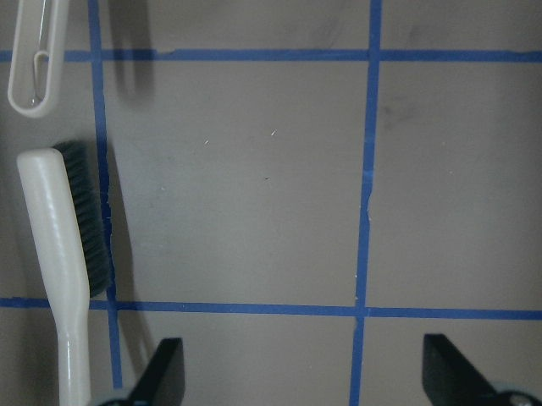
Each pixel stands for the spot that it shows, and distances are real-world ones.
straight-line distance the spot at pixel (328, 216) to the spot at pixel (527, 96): 20 cm
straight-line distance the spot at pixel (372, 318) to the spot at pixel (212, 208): 19 cm
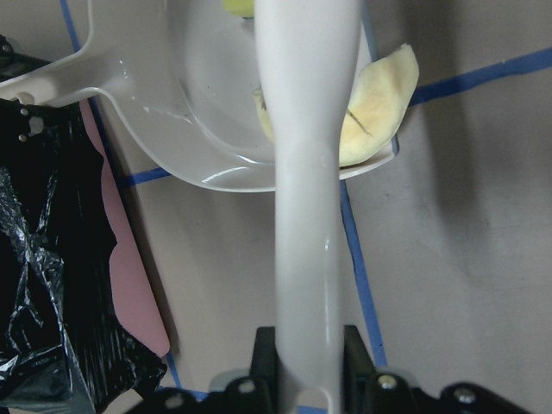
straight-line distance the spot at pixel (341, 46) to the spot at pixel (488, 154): 15 cm
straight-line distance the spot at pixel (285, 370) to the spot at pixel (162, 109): 24 cm
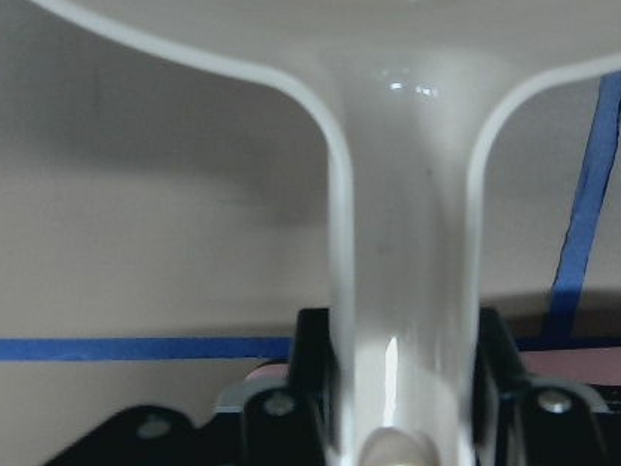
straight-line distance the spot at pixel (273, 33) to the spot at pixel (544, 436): 10 cm
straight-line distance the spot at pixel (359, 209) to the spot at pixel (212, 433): 6 cm
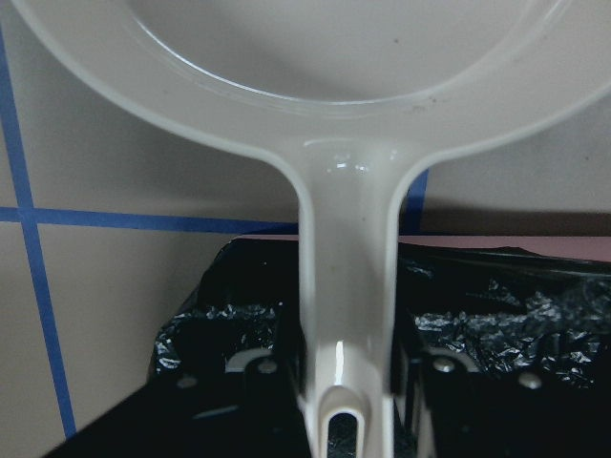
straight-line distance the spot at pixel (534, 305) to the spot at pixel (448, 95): 9 cm
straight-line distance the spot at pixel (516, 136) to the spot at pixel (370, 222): 5 cm
